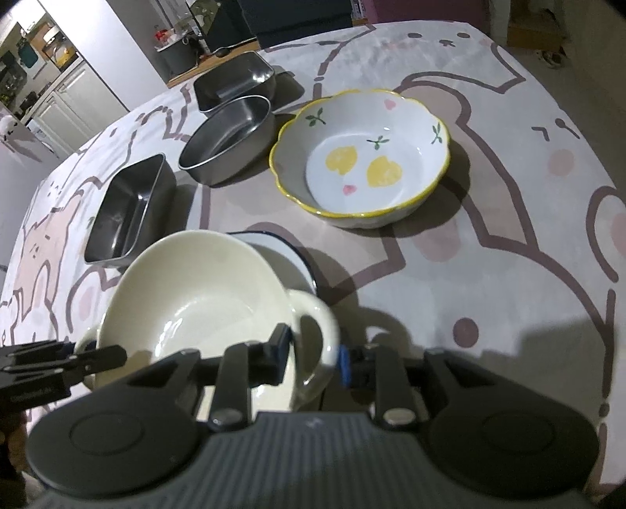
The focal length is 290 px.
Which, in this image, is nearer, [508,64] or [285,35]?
[508,64]

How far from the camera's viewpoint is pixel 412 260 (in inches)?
8.22

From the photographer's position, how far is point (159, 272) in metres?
0.197

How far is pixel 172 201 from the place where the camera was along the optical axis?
0.301 metres

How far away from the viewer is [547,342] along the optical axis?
15.6cm

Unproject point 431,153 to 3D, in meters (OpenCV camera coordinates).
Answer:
(0.099, -0.094, 0.217)

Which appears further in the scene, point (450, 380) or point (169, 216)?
point (169, 216)

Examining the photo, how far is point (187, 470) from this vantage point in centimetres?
3.9

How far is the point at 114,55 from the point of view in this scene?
125.2 cm

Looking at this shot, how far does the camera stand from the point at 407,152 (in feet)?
0.778

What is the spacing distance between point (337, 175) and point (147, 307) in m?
0.194

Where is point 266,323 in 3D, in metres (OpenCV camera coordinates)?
(-0.030, 0.037, 0.181)

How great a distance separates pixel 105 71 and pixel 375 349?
8.054 ft

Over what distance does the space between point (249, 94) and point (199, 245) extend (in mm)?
212

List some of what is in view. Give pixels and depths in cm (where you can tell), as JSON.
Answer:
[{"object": "steel bowl", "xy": [227, 145]}, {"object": "cream two-handled bowl", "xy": [196, 290], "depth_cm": 20.6}, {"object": "large steel tray", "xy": [129, 208], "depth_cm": 32.2}]

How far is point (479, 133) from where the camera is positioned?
237mm

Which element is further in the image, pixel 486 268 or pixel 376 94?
pixel 376 94

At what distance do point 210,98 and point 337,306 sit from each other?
36.5 cm
